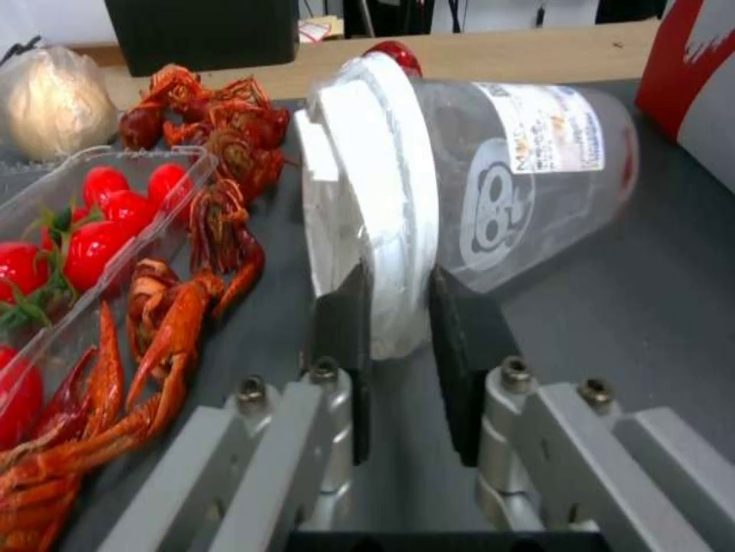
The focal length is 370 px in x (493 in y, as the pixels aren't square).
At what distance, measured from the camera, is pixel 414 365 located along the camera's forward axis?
0.542 ft

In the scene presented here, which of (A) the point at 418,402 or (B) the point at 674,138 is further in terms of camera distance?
(B) the point at 674,138

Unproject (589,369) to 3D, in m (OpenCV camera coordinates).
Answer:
(0.091, 0.028, 0.154)

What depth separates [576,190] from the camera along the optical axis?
0.168 metres

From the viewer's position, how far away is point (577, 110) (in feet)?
0.565

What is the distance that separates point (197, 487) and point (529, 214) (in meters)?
0.140

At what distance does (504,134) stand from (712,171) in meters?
0.196

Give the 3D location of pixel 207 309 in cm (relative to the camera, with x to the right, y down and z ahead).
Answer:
(-7.3, 1.0, 16.9)

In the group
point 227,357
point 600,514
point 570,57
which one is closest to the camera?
point 600,514

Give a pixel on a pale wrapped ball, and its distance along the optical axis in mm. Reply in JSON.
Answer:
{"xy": [50, 100], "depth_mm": 313}

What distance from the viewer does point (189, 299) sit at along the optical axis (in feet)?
0.483

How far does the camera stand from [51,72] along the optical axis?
31.7 cm

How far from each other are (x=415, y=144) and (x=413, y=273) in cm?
3.1

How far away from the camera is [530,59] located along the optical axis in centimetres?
46.9

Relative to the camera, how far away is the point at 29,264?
192mm

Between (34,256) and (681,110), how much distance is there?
418mm

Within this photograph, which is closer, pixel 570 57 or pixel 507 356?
pixel 507 356

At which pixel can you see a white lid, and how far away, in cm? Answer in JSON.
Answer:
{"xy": [398, 176], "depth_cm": 12.1}

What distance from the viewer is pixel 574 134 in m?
0.165
